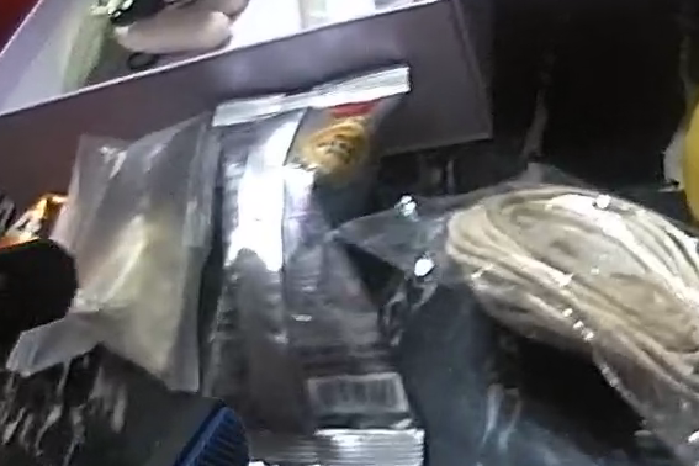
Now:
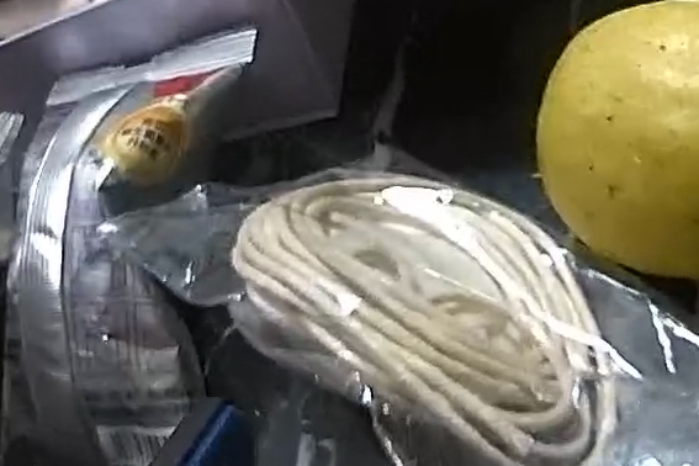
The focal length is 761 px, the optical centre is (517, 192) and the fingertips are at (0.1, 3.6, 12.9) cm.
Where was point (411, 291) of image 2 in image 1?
[595, 270]
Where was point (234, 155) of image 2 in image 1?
[400, 166]
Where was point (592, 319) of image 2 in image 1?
out of view
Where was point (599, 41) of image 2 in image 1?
out of view
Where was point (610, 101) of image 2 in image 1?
out of view
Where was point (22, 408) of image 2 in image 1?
[233, 370]
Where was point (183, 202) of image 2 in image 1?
[398, 208]
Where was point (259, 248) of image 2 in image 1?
[473, 241]
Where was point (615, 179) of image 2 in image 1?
out of view
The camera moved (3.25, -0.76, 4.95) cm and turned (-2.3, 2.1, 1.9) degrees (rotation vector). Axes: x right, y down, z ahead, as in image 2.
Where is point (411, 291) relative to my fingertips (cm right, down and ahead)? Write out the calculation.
Match in image 1: (595, 270)
Lens distortion: small
Without the rotation = (595, 270) rotated by (2.3, -2.1, -1.9) degrees = (569, 237)
Disparity in x = 569 - 411 = 158 px
Pixels from centre = 569 - 517 = 52 px
Depth = (focal length * move right - pixels from centre * move ahead) / disparity = (761 * 3.25 - 52 * 4.95) / 158 = (2473.25 - 257.4) / 158 = 2215.85 / 158 = 14.0 cm
Right of the camera = (x - centre x) * depth / focal length = (411 - 517) * 14.0 / 761 = -2.0 cm
Down from the camera = (y - centre y) * depth / focal length = (291 - 192) * 14.0 / 761 = 1.8 cm
Offset = (right, down, depth) - fingertips = (-2.0, 1.8, 14.0) - (0.1, 3.6, 12.9) = (-2.1, -1.8, 1.1) cm
Would closing now pinch that exact spot? no
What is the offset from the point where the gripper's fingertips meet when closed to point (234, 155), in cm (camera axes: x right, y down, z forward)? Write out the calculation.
Match in image 1: (400, 166)
Lens distortion: too large to triangulate
Depth by eye ~ 21.2 cm
Right of the camera ~ -8.3 cm
Down from the camera ~ -1.1 cm
Offset = (right, down, depth) - fingertips = (-8.3, -1.1, 21.2) - (0.1, 3.6, 12.9) = (-8.4, -4.7, 8.3) cm
Would closing now pinch that exact spot? no
